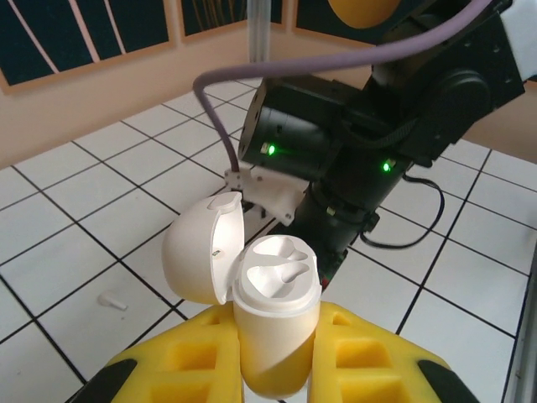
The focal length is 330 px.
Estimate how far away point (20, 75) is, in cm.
49.9
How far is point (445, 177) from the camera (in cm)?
54.7
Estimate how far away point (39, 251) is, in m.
0.405
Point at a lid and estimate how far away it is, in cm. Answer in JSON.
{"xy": [204, 241], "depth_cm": 7.1}
